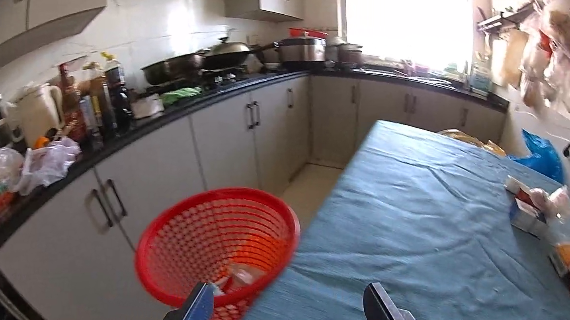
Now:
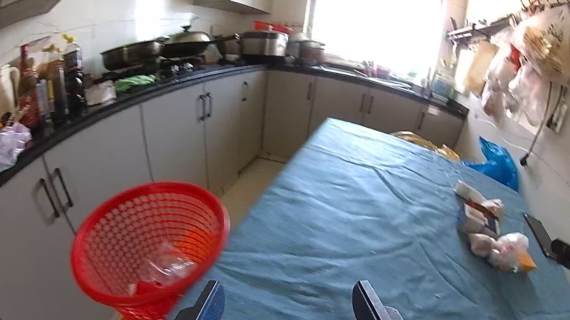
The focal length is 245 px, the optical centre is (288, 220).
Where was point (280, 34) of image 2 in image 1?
[316, 40]
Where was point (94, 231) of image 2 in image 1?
[158, 237]
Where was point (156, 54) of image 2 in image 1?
[198, 67]
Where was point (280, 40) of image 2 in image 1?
[317, 45]
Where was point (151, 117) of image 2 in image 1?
[201, 128]
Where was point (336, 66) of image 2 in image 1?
[376, 67]
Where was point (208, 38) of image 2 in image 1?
[247, 48]
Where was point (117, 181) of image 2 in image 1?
[171, 190]
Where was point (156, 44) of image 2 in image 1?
[197, 57]
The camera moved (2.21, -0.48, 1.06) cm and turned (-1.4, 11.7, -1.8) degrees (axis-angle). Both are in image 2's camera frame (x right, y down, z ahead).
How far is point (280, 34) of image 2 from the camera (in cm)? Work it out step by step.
Match in image 1: (316, 40)
Lens distortion: too large to triangulate
Depth: about 138.7 cm
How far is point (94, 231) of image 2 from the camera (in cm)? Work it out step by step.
Match in image 1: (158, 237)
Lens distortion: too large to triangulate
Depth: about 26.1 cm
